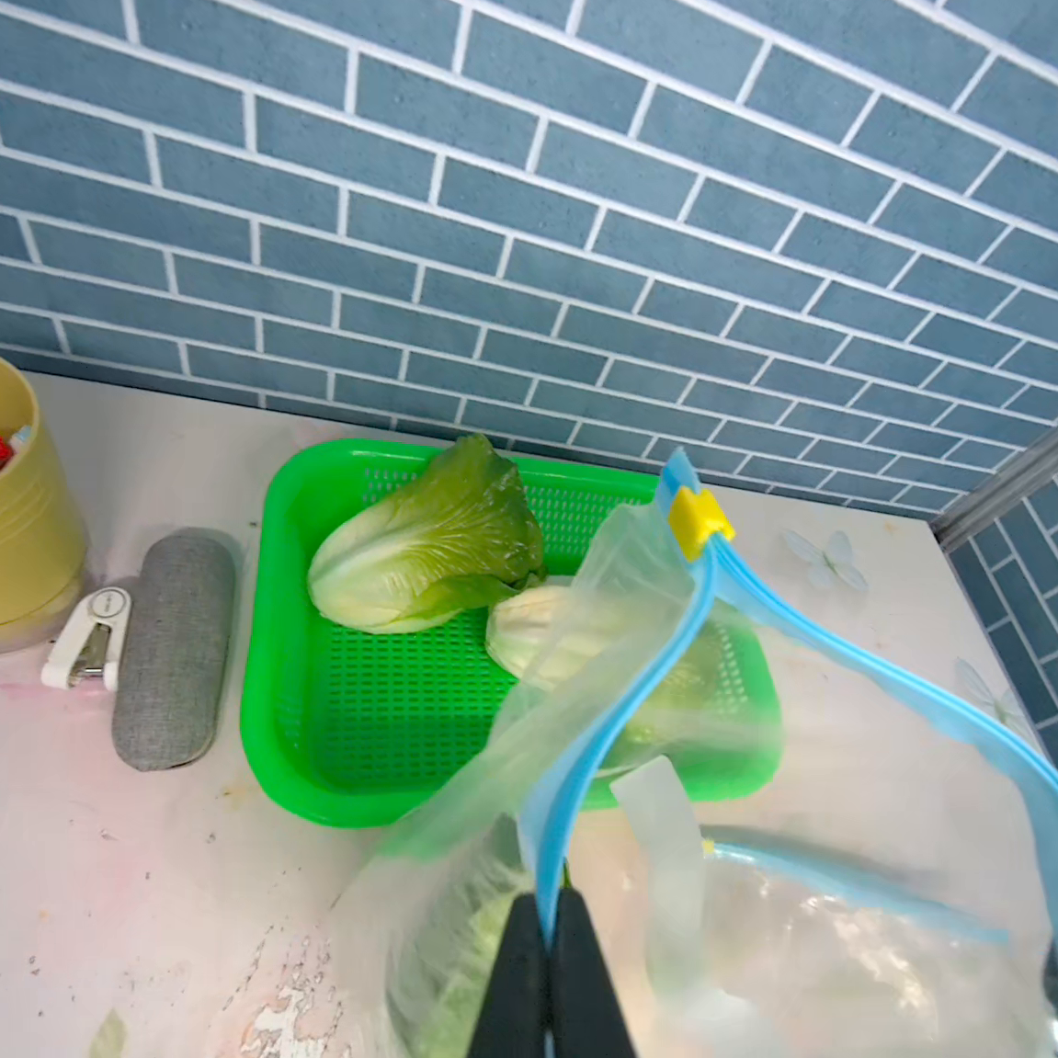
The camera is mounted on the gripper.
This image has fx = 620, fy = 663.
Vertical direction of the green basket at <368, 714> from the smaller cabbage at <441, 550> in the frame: down
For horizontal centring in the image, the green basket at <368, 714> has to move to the right.
